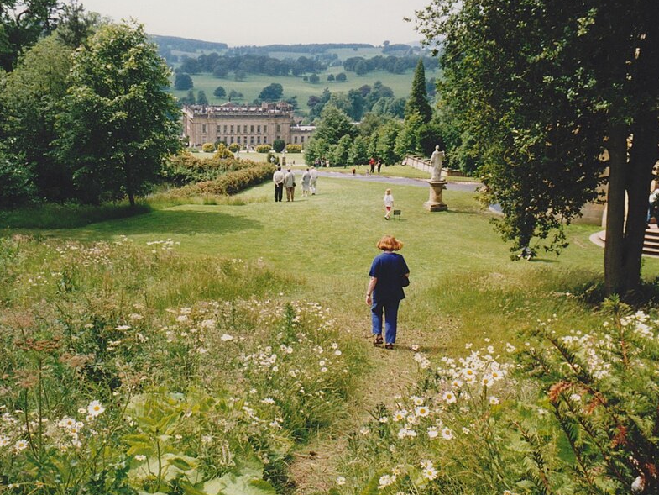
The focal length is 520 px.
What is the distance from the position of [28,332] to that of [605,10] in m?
11.5

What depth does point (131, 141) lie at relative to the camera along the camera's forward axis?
74.7 ft

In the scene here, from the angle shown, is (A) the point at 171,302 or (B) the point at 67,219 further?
(B) the point at 67,219

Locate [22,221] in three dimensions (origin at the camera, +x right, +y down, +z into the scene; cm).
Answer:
(-1189, -101, 1933)

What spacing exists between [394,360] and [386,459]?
12.5 ft

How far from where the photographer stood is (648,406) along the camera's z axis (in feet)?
7.75

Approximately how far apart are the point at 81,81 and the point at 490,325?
2113cm

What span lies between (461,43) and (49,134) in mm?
24868

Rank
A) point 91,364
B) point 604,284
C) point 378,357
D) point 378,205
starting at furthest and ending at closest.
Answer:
point 378,205, point 604,284, point 378,357, point 91,364

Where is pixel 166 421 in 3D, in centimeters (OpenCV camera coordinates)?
(-128, 136, 395)

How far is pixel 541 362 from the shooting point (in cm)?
248

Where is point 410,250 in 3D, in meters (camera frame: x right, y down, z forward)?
(2.79, 0.12, 17.98)

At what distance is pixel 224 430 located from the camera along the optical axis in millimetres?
4079

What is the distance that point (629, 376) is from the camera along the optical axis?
8.24ft

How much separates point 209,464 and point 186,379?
5.83 feet

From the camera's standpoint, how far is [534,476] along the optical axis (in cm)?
249

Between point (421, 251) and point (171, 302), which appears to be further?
point (421, 251)

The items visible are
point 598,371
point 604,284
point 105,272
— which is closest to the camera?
point 598,371

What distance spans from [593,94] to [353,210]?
1622 centimetres

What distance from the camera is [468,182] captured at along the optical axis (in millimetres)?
44029

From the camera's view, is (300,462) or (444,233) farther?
(444,233)

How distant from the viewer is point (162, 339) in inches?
253

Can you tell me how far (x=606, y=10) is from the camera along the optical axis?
10395mm
